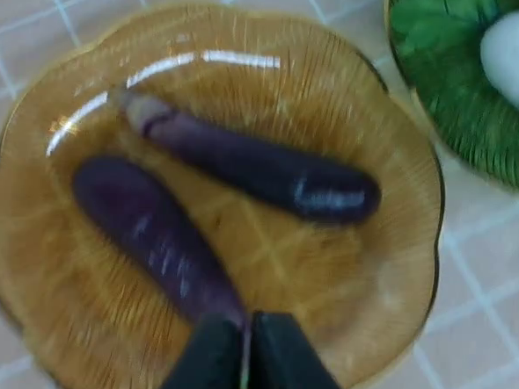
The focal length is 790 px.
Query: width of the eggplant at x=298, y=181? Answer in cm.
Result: about 3 centimeters
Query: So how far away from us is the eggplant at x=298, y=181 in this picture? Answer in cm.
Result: about 41 centimeters
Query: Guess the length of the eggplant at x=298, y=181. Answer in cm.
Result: about 14 centimeters
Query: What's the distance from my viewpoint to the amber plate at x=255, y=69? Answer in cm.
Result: about 47 centimeters
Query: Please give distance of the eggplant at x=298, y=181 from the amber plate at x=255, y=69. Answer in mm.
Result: about 86 millimeters
